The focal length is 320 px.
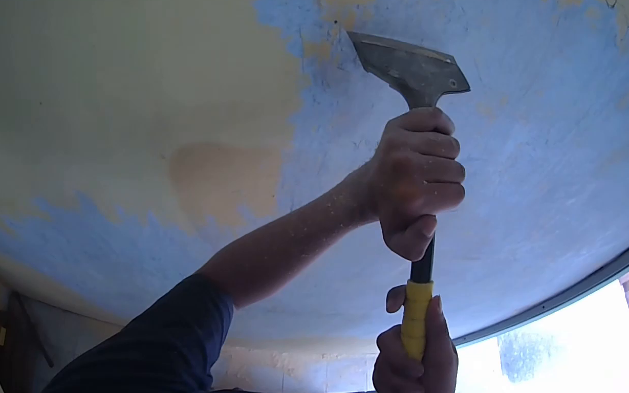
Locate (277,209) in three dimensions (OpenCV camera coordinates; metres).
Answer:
(-0.052, 0.018, 0.449)

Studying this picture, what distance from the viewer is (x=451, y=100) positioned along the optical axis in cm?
28.9

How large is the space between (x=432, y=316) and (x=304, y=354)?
2.165 metres

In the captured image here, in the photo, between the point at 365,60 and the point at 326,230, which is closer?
the point at 365,60

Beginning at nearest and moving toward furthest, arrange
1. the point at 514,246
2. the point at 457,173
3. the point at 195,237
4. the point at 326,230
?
the point at 457,173 → the point at 326,230 → the point at 195,237 → the point at 514,246

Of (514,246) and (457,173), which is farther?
(514,246)

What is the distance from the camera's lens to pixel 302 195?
1.403 feet

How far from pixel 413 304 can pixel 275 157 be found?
0.729 ft

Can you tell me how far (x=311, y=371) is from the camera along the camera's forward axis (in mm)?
2055

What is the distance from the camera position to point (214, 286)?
1.086ft

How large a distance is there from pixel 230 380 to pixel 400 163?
225.1 centimetres

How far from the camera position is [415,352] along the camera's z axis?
0.764 ft

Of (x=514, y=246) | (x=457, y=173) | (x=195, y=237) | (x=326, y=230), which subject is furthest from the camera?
(x=514, y=246)

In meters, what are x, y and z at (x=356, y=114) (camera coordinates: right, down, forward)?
(0.043, -0.083, 0.309)

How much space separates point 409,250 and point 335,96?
0.159 m

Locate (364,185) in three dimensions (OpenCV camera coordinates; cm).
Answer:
(4.5, -1.0, 27.7)

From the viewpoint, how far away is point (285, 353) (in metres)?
2.114

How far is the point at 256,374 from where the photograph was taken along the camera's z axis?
1.998 meters

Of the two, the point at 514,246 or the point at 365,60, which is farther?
the point at 514,246

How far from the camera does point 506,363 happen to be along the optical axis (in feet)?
8.843

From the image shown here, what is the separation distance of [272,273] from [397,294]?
144 millimetres

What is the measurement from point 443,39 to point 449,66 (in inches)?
0.97

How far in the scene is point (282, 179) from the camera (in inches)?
15.80
